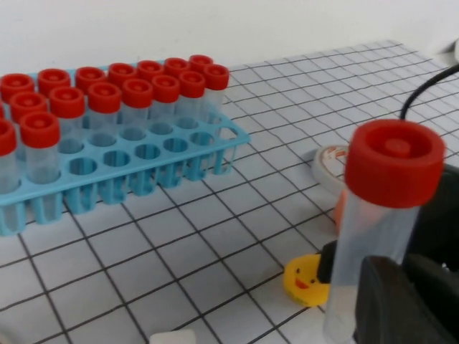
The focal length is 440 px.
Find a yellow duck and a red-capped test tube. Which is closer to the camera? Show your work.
Yellow duck: at (305, 282), depth ≈ 38.5 cm
Red-capped test tube: at (376, 216), depth ≈ 13.4 cm
Compare the depths: 13.4 < 38.5
Closer to the camera: red-capped test tube
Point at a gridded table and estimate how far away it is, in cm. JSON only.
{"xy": [216, 237], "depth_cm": 44.5}
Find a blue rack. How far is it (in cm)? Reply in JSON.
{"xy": [144, 183], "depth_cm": 46.1}
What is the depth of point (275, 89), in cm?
73.7
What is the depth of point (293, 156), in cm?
58.5
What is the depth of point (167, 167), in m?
0.462
